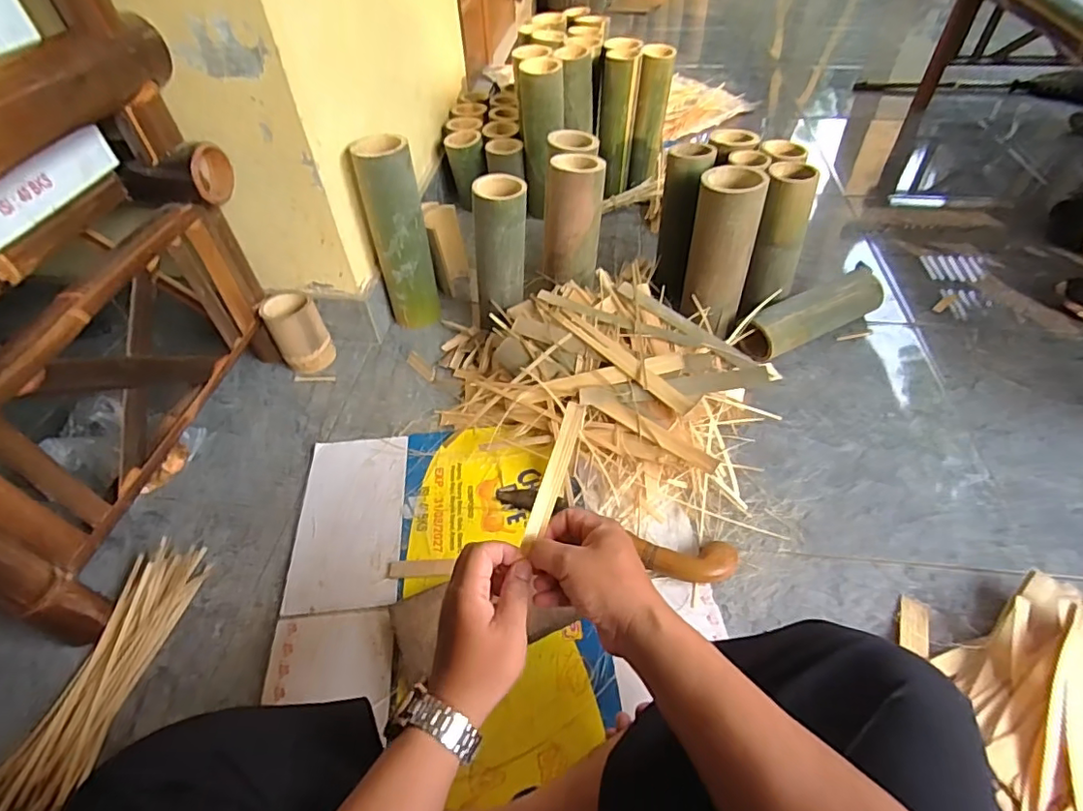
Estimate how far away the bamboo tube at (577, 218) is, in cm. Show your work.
Edge pixels: (577, 153), (566, 282)
Physical size ≈ 22.9 cm
Size in the image = √((577 - 566)² + (282 - 153)²) = 129 px
Focal length ≈ 550 px
Depth = focal length · physical size / size in the image = 550 · 22.9 / 129 = 97.6 cm
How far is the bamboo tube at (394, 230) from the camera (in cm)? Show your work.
Edge pixels: (374, 134), (422, 327)
Physical size ≈ 35.2 cm
Size in the image = √((422 - 374)² + (327 - 134)²) = 199 px
Depth = focal length · physical size / size in the image = 550 · 35.2 / 199 = 97.3 cm
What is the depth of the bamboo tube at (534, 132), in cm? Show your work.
Edge pixels: (537, 56), (542, 217)
Physical size ≈ 35.9 cm
Size in the image = √((542 - 537)² + (217 - 56)²) = 161 px
Depth = focal length · physical size / size in the image = 550 · 35.9 / 161 = 122.6 cm
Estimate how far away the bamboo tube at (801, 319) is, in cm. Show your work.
Edge pixels: (738, 347), (880, 282)
Physical size ≈ 28.5 cm
Size in the image = √((880 - 738)² + (347 - 282)²) = 156 px
Depth = focal length · physical size / size in the image = 550 · 28.5 / 156 = 100.5 cm
